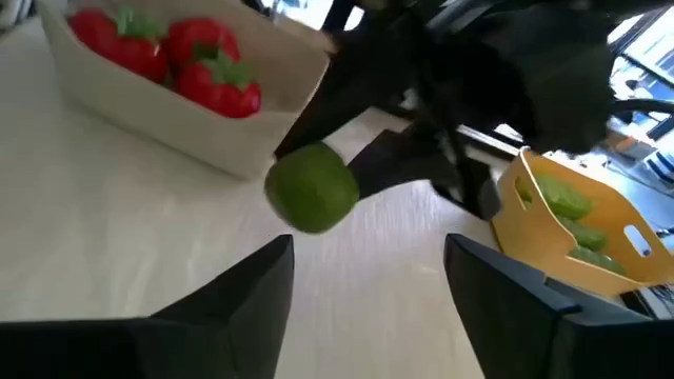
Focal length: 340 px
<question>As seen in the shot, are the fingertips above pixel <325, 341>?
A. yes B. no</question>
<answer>A</answer>
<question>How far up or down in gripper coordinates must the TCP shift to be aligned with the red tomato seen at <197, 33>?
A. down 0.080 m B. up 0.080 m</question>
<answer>B</answer>
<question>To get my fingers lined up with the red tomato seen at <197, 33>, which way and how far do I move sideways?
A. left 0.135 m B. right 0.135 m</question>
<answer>A</answer>
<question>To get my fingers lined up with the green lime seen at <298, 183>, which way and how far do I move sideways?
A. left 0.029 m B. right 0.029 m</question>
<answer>A</answer>
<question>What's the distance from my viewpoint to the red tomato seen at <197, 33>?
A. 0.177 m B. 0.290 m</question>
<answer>B</answer>
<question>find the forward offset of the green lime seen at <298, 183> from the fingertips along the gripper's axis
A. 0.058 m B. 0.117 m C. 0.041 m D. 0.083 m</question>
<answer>C</answer>
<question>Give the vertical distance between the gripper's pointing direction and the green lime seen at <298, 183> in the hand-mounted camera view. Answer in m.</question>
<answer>up 0.007 m</answer>
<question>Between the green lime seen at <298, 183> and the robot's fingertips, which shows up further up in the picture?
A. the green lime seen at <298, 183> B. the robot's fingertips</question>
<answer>A</answer>
